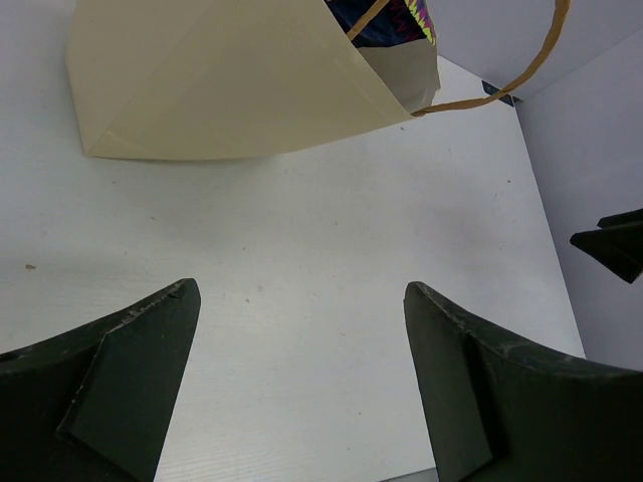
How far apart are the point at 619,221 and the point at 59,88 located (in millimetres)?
655

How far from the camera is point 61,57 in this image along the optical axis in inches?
14.82

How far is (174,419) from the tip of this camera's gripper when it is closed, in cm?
25.3

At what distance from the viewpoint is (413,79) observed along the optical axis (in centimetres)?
26.1

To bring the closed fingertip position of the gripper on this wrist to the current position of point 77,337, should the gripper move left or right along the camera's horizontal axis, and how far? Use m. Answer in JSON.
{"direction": "left", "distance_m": 0.048}

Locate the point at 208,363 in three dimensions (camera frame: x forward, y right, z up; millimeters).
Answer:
(363, -97, -109)

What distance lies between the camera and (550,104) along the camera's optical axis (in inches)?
34.84

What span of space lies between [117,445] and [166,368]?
0.097ft

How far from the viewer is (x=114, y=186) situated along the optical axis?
366 mm

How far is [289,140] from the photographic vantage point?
34.6cm

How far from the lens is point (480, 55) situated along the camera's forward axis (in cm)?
79.3

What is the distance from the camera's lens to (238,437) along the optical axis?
35.7 cm

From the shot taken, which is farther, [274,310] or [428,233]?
[428,233]

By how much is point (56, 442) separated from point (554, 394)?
0.272ft

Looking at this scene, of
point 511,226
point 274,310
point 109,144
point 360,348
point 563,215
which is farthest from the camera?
point 563,215

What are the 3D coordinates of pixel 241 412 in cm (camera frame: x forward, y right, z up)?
(36.5, -6.7, -15.6)

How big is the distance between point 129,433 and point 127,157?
332mm

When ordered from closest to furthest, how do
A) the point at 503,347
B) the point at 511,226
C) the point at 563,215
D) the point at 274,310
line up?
1. the point at 503,347
2. the point at 274,310
3. the point at 511,226
4. the point at 563,215

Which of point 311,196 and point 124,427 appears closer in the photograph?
point 124,427

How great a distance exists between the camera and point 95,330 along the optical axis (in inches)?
3.62

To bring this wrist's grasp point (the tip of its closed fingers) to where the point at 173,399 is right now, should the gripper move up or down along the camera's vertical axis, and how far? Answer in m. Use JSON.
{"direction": "down", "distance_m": 0.033}

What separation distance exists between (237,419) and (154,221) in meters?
0.201

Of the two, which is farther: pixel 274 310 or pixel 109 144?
pixel 274 310

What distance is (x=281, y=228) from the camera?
1.482 feet

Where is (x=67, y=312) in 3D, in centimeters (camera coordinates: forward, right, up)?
(31.6, -19.9, -5.5)

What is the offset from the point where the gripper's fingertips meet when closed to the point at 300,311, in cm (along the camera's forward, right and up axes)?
(28.2, -0.9, -5.6)

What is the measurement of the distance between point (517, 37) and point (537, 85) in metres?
0.183
